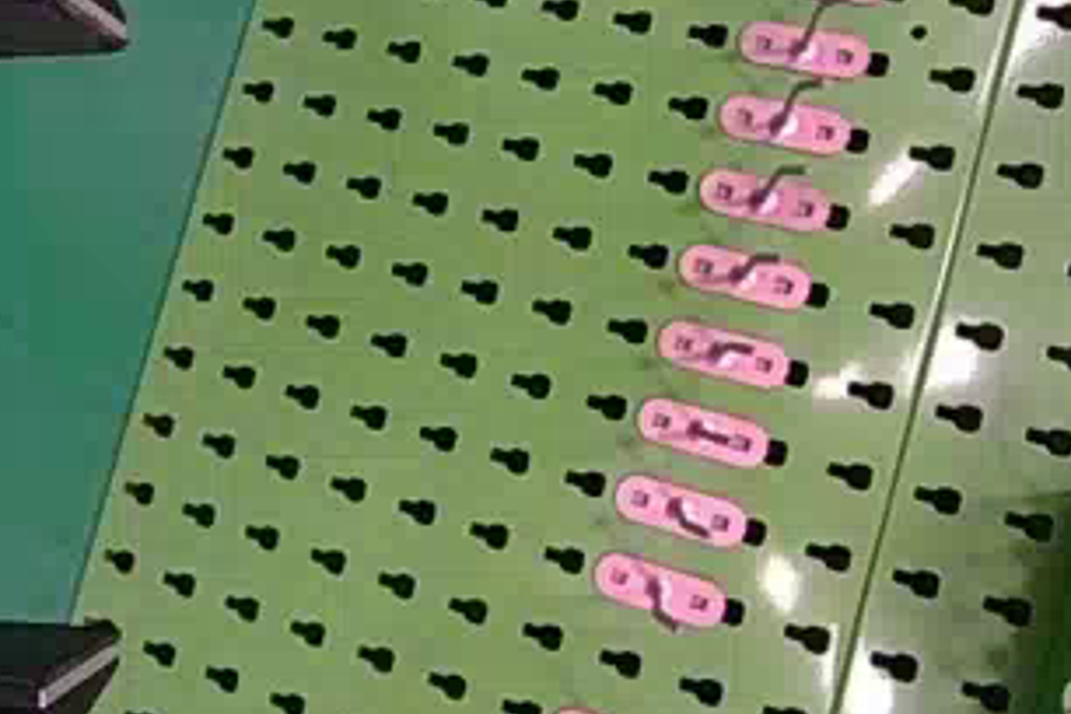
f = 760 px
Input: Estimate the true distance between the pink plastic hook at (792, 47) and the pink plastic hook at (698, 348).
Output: ~23.3 centimeters.
